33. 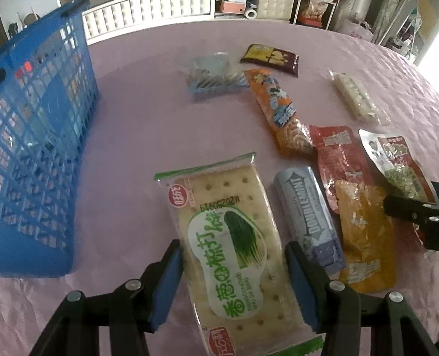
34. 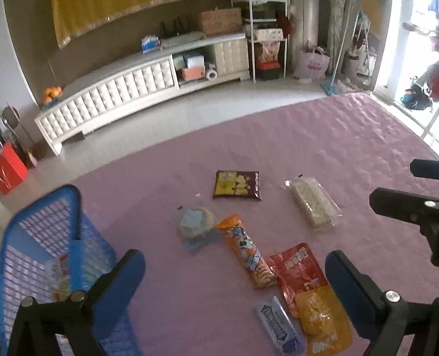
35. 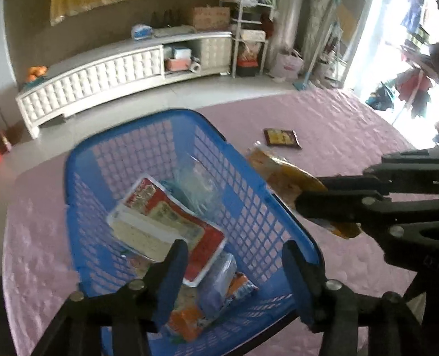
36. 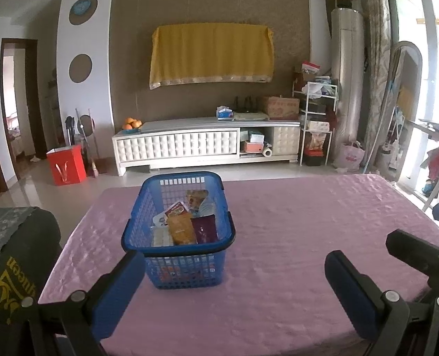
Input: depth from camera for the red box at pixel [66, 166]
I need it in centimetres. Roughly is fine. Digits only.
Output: 165
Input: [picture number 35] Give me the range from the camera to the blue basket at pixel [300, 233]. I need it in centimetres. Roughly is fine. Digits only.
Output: 16
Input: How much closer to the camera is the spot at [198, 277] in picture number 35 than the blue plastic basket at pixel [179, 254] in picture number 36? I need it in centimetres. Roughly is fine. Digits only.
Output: 7
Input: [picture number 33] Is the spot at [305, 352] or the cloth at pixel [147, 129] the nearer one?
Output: spot at [305, 352]
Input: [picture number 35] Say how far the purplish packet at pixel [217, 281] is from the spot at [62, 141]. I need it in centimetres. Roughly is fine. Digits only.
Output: 143
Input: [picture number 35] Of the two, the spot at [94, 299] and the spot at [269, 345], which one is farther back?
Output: spot at [269, 345]
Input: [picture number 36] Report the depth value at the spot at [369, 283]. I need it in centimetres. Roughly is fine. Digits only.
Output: 6
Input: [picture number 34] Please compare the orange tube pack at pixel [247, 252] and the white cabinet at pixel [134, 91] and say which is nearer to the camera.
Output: orange tube pack
